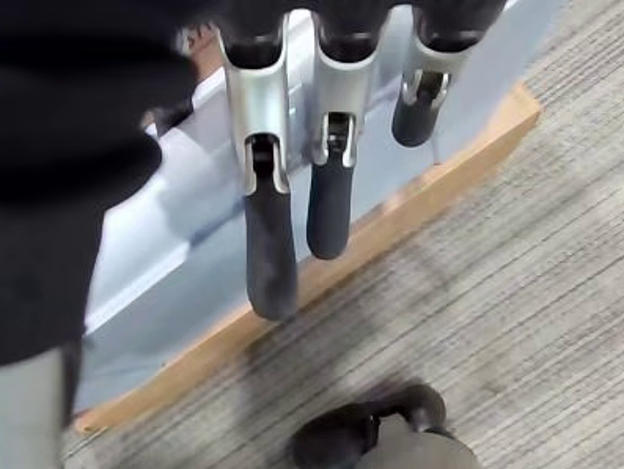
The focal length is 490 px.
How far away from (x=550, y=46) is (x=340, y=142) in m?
0.59

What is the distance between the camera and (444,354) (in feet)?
1.99

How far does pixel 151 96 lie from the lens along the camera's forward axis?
0.203 ft

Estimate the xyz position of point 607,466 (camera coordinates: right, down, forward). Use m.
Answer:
(0.311, 0.246, 0.561)

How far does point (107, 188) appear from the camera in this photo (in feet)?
0.20

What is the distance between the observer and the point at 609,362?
1.915 feet

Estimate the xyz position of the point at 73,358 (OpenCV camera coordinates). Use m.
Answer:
(-0.035, 0.018, 0.071)

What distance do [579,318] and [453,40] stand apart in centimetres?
57.2

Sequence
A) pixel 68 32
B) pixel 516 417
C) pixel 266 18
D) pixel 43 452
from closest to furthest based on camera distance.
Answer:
pixel 68 32 < pixel 43 452 < pixel 266 18 < pixel 516 417

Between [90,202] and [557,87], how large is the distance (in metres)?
0.67

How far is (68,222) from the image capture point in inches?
2.27

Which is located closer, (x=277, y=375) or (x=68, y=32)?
(x=68, y=32)

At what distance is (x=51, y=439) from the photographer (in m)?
0.07

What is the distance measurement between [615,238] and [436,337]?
0.23m

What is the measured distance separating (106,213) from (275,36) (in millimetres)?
58

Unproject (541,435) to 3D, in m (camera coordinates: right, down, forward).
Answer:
(0.251, 0.221, 0.579)

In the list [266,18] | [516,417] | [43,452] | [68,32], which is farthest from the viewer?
[516,417]

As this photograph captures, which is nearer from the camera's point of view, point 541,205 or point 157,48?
point 157,48

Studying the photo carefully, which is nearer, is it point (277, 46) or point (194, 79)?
point (194, 79)

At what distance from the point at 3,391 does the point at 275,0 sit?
0.07m

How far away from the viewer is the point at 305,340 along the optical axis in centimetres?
60.6

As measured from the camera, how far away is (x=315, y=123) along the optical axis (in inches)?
5.60

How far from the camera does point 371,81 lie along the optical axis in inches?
5.30
